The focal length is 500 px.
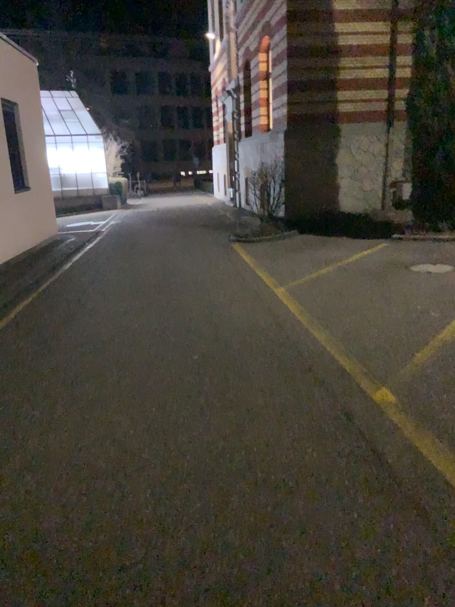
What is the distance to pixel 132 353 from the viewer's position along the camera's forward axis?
4469mm

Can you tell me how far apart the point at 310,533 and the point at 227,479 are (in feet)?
1.81

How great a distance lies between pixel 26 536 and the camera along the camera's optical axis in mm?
2230

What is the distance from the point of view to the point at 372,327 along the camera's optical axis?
4680mm

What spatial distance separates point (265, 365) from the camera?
4.03 m

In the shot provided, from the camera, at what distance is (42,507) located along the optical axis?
242 centimetres

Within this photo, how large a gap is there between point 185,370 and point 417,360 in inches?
71.5

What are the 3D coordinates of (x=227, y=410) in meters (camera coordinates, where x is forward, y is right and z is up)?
(3.30, 0.01, -0.75)

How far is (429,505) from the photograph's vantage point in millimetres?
2275

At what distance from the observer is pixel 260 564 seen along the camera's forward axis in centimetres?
200

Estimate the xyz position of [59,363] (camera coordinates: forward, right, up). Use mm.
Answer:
(4348, -1451, -572)

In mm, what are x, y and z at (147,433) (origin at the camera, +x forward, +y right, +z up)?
(3045, -483, -832)

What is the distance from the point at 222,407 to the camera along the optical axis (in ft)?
11.0

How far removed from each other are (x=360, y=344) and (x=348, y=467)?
1.88 metres

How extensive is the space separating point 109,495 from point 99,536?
0.28 m

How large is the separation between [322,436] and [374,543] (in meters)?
0.87

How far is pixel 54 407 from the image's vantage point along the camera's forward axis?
11.4 ft

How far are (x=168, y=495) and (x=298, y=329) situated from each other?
2624 millimetres

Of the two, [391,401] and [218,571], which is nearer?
[218,571]
